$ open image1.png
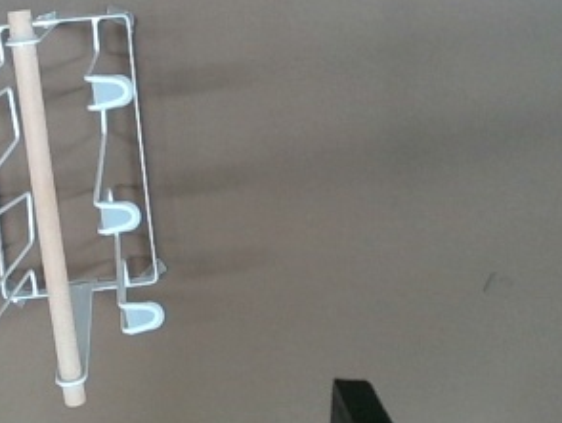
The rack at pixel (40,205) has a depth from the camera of 42.5 centimeters.
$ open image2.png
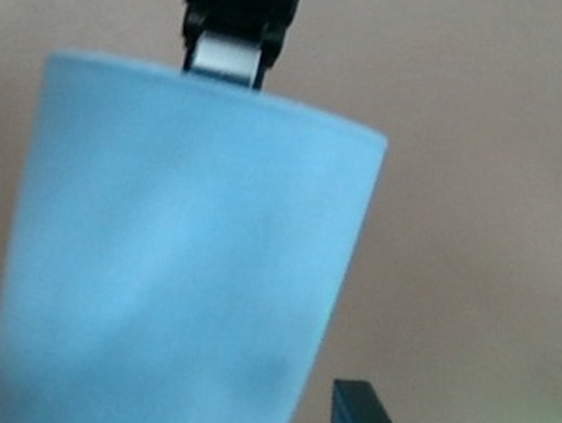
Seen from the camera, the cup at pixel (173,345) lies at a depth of 26.1 centimeters.
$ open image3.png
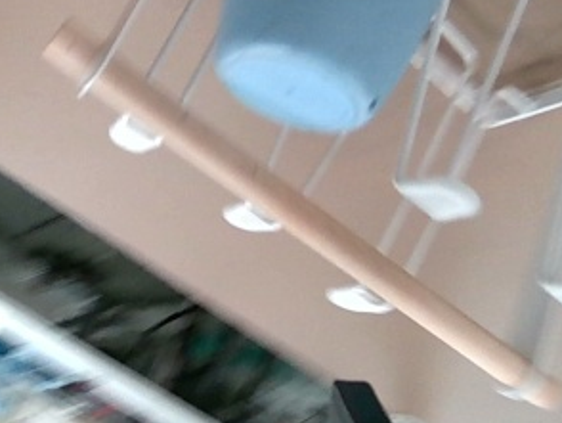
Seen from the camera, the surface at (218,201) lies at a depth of 72.8 centimeters.
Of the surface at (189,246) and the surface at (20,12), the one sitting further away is the surface at (189,246).
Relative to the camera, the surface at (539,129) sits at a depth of 46.5 centimeters.
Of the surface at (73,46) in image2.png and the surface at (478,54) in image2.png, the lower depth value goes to the surface at (73,46) in image2.png.
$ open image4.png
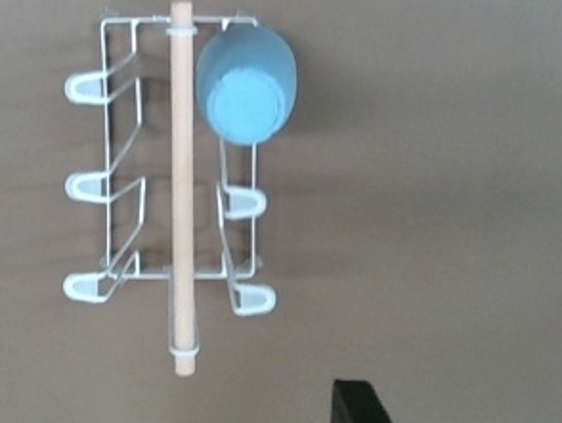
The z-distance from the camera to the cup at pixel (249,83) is 47.7 centimeters.
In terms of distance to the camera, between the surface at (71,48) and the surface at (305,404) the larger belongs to the surface at (305,404).
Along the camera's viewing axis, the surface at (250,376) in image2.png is 27.5 centimeters out.
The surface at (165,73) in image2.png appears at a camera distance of 24.1 centimeters.
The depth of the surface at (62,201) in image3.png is 90.3 centimeters.
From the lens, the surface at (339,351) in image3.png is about 97.8 centimeters away.
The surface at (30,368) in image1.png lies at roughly 64.3 centimeters from the camera.
